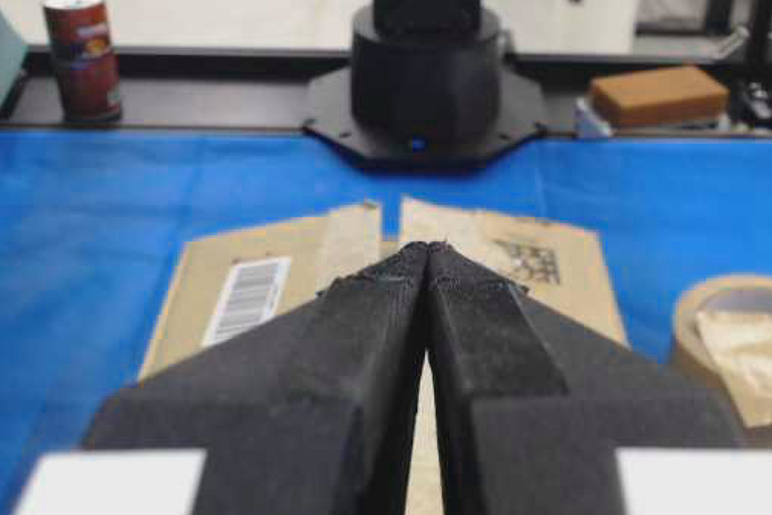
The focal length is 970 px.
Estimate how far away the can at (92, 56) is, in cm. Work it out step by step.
Real span ≈ 5.1 cm
Edges: (53, 63), (114, 53)
Span in the image = √((114 - 53)² + (63 - 53)²) = 62 px
Depth = focal length × real span / span in the image = 970 × 5.1 / 62 = 79.8 cm
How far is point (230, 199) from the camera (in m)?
0.700
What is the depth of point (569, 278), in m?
0.440
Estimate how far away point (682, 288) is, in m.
0.618
